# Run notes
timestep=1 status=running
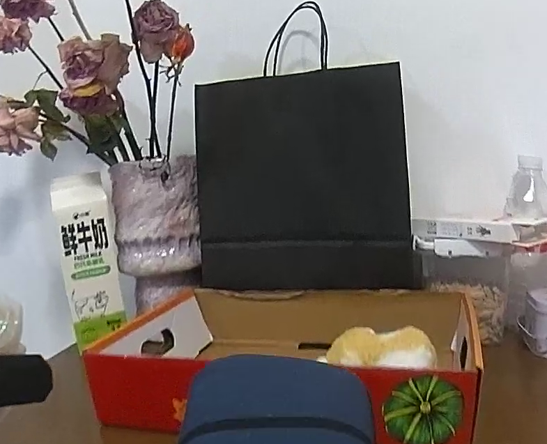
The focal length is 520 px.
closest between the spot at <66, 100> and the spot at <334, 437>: the spot at <334, 437>
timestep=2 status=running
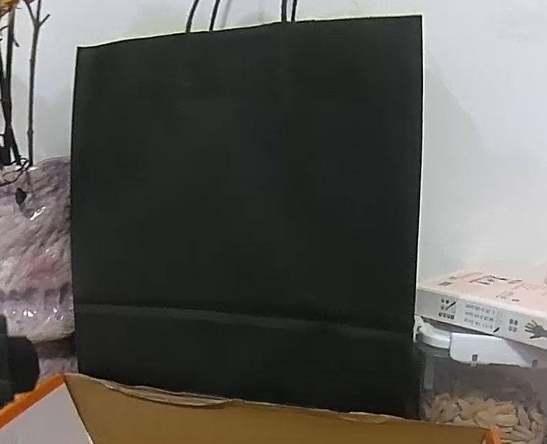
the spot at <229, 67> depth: 33.0 centimeters
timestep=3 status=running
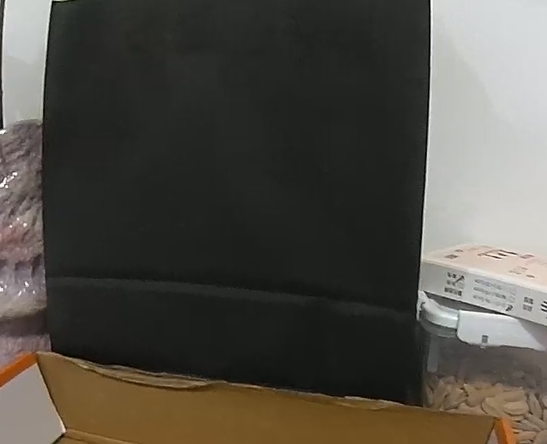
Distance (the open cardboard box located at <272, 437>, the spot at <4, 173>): 26.0 centimeters
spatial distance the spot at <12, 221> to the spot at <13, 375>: 11.0 centimeters
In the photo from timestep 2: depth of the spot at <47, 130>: 48.9 centimeters
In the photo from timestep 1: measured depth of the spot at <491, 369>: 48.8 centimeters
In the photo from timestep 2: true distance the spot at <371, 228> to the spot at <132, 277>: 17.2 centimeters
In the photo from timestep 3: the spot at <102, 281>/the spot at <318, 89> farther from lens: the spot at <102, 281>
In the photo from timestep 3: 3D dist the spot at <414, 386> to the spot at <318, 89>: 18.2 centimeters
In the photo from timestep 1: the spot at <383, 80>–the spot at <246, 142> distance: 17.2 centimeters
